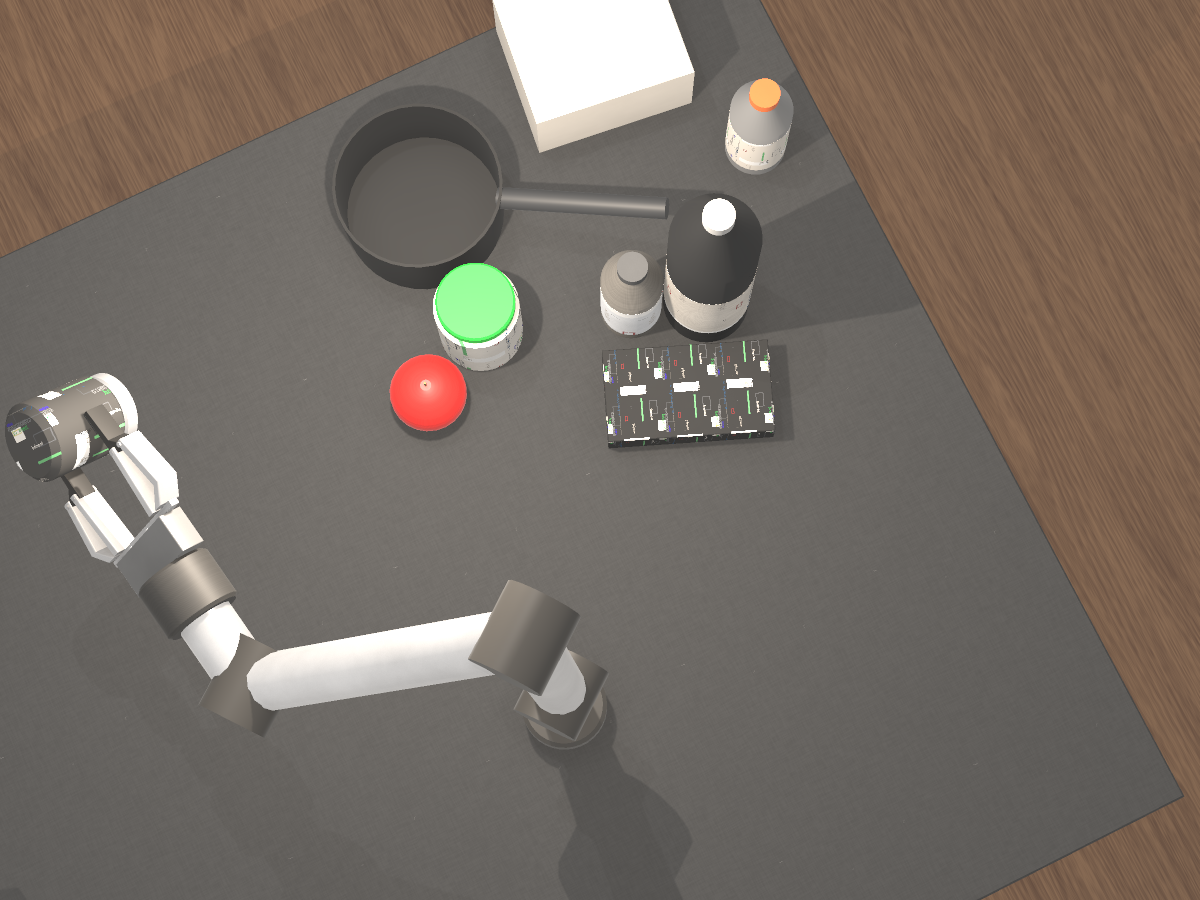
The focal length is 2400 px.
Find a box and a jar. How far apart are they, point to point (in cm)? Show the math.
Box: at (688, 393), depth ~ 241.4 cm
Jar: at (478, 316), depth ~ 233.7 cm
Difference in the image plane ~ 22.0 cm
Depth difference = 241.4 - 233.7 = 7.7 cm
Total distance = sqrt(difference in the image plane**2 + depth difference**2) = sqrt(22.0**2 + 7.7**2) = 23.3 cm
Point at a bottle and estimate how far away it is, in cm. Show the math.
Position in the image: (631, 293)
Edge pixels: (601, 294), (661, 294)
Size in the image = 661 - 601 = 60 px
True size ~ 5.9 cm
Distance from the camera = focal length * true size / size in the image = 2400 * 5.9 / 60 = 236.0 cm
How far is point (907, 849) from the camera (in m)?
2.363
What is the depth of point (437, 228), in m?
2.480
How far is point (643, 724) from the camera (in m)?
2.387
